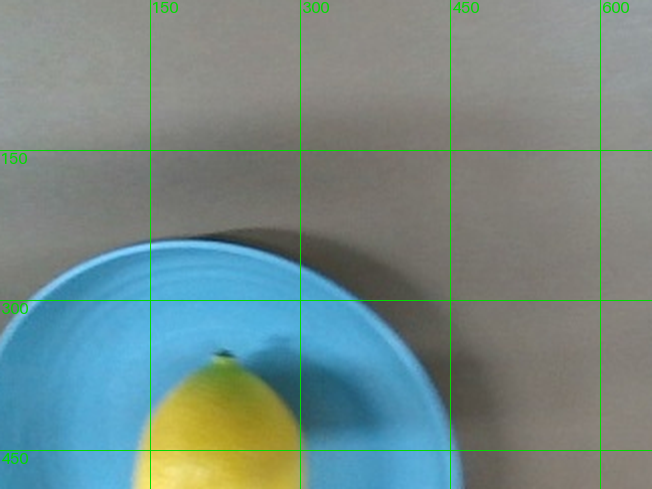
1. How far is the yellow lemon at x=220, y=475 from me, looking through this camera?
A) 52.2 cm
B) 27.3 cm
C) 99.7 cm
B
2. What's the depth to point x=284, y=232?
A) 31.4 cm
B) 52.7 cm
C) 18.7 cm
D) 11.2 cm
A
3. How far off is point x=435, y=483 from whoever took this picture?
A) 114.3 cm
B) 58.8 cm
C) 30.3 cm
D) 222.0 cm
C
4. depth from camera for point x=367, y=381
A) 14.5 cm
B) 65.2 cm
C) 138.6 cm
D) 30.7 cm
D
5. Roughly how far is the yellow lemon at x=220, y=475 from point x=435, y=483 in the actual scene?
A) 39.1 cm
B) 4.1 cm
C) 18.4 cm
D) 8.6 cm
D
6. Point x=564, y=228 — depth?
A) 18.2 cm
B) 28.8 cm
B
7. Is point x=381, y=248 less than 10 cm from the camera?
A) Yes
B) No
B
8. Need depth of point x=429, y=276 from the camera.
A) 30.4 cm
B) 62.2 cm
A
